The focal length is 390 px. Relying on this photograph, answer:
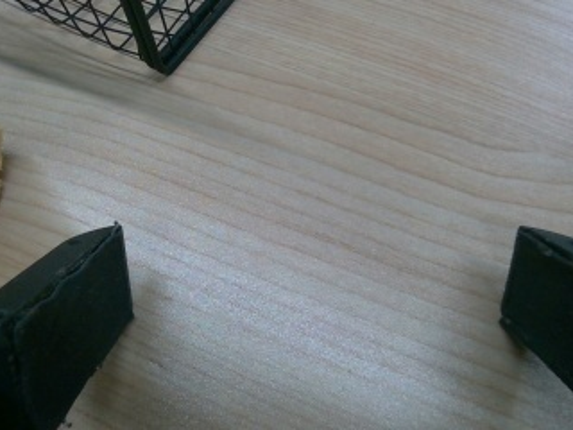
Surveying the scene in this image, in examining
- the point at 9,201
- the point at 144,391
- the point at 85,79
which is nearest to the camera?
the point at 144,391

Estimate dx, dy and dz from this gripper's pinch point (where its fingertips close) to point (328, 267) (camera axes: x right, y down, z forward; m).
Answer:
(0.003, 0.007, -0.011)

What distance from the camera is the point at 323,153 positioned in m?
0.12

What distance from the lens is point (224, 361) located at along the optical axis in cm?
9.1

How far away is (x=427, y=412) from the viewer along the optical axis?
87 millimetres

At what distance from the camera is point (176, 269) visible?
101mm

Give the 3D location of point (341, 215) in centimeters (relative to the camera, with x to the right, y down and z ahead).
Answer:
(1.5, 0.0, 10.9)

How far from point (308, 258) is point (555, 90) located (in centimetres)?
10.3

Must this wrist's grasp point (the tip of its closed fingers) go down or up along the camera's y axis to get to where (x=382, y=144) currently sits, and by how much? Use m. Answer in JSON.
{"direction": "up", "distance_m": 0.028}

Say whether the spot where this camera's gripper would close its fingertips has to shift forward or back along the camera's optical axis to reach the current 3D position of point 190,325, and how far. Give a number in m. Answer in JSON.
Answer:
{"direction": "back", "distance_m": 0.018}

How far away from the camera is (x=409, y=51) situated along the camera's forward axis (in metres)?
0.14

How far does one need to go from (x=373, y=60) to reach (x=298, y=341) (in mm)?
99

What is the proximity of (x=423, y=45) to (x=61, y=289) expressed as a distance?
13.6 cm

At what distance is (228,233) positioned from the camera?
0.11m

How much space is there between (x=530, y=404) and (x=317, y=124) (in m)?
0.09

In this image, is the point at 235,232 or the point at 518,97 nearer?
the point at 235,232

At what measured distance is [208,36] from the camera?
0.463ft

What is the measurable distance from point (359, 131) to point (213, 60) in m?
0.06

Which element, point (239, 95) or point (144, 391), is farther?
point (239, 95)

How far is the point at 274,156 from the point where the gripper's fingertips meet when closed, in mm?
27

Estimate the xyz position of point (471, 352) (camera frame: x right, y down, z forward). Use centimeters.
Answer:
(4.4, 3.3, 9.2)

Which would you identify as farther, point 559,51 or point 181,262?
point 559,51

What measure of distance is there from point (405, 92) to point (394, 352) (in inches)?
3.27

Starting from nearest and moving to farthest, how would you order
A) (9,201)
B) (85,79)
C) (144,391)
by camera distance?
(144,391) < (9,201) < (85,79)

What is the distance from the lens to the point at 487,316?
0.10 meters

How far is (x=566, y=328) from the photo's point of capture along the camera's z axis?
0.225ft

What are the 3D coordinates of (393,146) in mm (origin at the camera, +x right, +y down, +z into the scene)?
(33, -21, 119)
